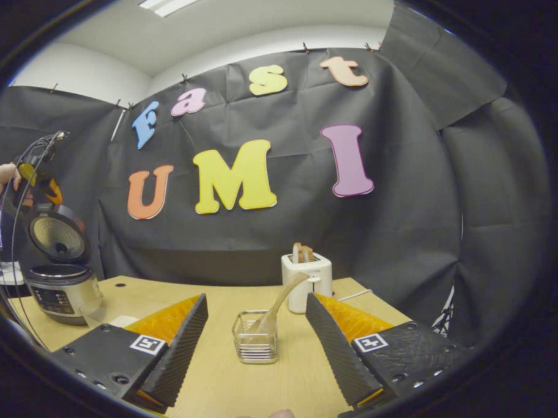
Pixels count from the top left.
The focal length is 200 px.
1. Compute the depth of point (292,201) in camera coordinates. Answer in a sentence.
Seen from the camera, point (292,201) lies at a depth of 29.2 inches.
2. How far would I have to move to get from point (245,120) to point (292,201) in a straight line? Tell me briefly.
Straight-line distance, point (245,120) to point (292,201): 19.2 inches.
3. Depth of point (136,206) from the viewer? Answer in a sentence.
In camera coordinates, point (136,206) has a depth of 35.3 inches.
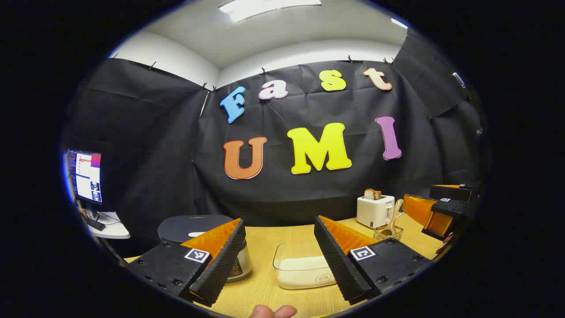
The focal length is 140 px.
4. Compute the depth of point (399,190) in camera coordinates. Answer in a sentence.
Seen from the camera, point (399,190) lies at a depth of 22.4 inches.
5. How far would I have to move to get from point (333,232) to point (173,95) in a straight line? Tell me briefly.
Straight-line distance, point (333,232) to point (173,95): 51.5 inches.
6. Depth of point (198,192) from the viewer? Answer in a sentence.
In camera coordinates, point (198,192) has a depth of 33.9 inches.
